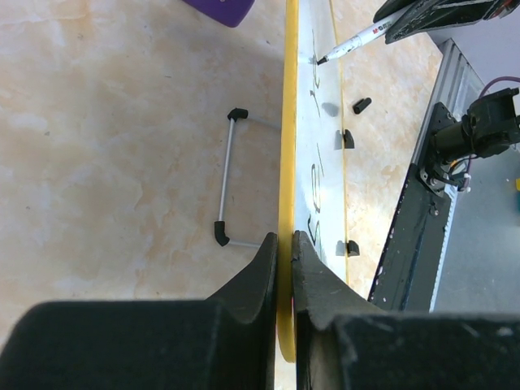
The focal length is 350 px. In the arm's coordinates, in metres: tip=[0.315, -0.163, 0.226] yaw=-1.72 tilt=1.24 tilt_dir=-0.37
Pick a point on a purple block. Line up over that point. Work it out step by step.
Purple block: pixel (229, 18)
Spot straight below the gripper: (161, 274)
Gap right in the picture ≈ 0.041 m
Gap up in the picture ≈ 0.297 m
Picture right, in the arm's axes = (cos(yaw), sin(yaw)) = (cos(-1.72), sin(-1.72)) = (-0.149, -0.989)
Picture up, in the arm's axes = (-sin(yaw), cos(yaw)) = (0.989, -0.149)
Move = gap right × picture right + gap up × picture up = 0.041 × (-0.149, -0.989) + 0.297 × (0.989, -0.149) = (0.288, -0.085) m
Target = tip + move = (0.315, -0.163) + (0.288, -0.085) = (0.603, -0.248) m
Length of the move = √(0.288² + (-0.085)²) = 0.300 m
Already lined up (within 0.02 m)? 0.300 ≥ 0.02, so no
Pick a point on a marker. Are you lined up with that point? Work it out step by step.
Marker: pixel (378, 28)
Spot straight below the gripper: (161, 274)
Gap right in the picture ≈ 0.088 m
Gap up in the picture ≈ 0.167 m
Picture right, in the arm's axes = (cos(yaw), sin(yaw)) = (cos(-1.72), sin(-1.72)) = (-0.149, -0.989)
Picture up, in the arm's axes = (-sin(yaw), cos(yaw)) = (0.989, -0.149)
Move = gap right × picture right + gap up × picture up = 0.088 × (-0.149, -0.989) + 0.167 × (0.989, -0.149) = (0.152, -0.112) m
Target = tip + move = (0.315, -0.163) + (0.152, -0.112) = (0.467, -0.275) m
Length of the move = √(0.152² + (-0.112)²) = 0.189 m
Lined up (within 0.02 m)? 0.189 ≥ 0.02, so no
